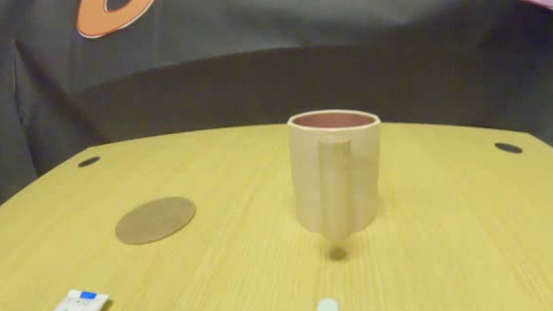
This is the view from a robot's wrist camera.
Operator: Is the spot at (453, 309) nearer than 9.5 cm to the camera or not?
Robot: No.
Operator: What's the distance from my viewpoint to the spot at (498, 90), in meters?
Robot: 0.525 m.
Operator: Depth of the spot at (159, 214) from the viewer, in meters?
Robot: 0.328 m.
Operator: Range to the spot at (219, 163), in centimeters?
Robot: 46.5 cm.
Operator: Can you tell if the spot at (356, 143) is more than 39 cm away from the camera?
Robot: No.
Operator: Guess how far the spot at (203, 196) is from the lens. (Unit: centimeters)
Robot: 35.9 cm.
